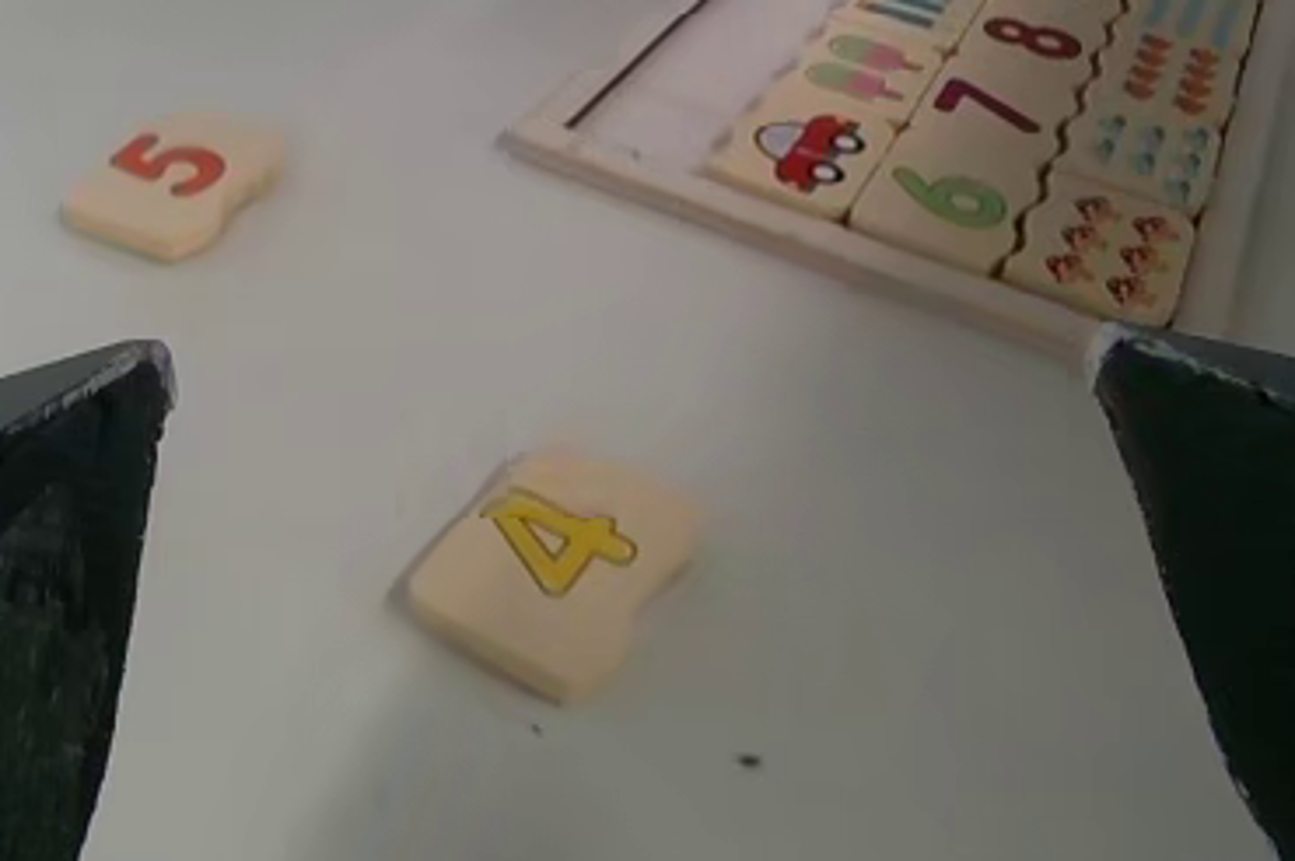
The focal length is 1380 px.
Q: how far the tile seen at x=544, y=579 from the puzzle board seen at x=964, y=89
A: 15.7 centimeters
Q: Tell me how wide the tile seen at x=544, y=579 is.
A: 2.7 centimeters
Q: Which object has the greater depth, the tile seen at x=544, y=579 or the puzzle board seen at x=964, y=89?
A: the puzzle board
